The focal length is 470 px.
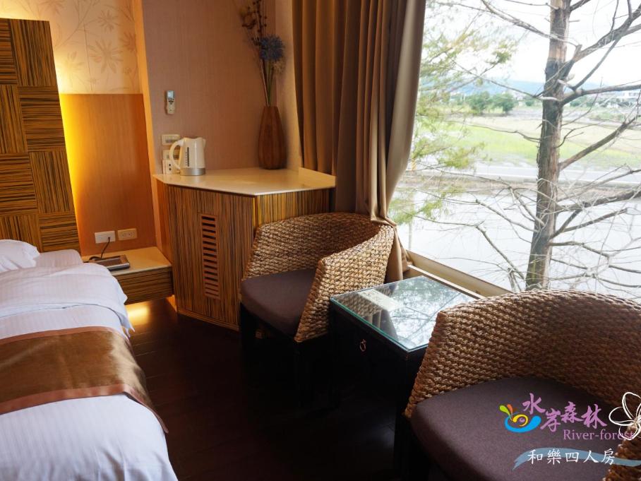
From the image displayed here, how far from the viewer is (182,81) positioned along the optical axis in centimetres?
296

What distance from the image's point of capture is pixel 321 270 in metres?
1.90

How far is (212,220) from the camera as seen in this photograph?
8.45ft

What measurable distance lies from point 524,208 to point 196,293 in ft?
6.13

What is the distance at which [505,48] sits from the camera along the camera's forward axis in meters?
1.83

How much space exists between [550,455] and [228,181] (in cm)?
212

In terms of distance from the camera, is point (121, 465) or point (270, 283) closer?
point (121, 465)

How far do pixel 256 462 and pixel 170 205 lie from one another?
62.0 inches

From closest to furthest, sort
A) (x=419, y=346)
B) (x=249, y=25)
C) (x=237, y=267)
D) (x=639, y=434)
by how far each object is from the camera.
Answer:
(x=639, y=434) < (x=419, y=346) < (x=237, y=267) < (x=249, y=25)

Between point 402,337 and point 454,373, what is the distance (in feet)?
0.77

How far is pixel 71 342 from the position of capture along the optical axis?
1.51 metres

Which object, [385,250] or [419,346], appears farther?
[385,250]

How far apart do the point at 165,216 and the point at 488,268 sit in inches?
74.5

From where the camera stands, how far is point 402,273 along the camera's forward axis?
228cm

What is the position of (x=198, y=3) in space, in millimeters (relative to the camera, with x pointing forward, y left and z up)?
(2918, 759, 1478)

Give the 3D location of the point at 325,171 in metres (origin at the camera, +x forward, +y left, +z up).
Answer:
(2.63, -0.03, 0.38)

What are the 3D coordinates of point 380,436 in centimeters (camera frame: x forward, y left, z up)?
(188, -24, -78)

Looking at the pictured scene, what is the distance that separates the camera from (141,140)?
308 cm

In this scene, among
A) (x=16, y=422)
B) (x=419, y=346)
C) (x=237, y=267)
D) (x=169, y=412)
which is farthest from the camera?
(x=237, y=267)

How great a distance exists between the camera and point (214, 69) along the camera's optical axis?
3.05 meters

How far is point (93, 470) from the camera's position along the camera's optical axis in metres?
1.12

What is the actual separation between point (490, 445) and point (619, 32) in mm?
1308

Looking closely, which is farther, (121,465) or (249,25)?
(249,25)
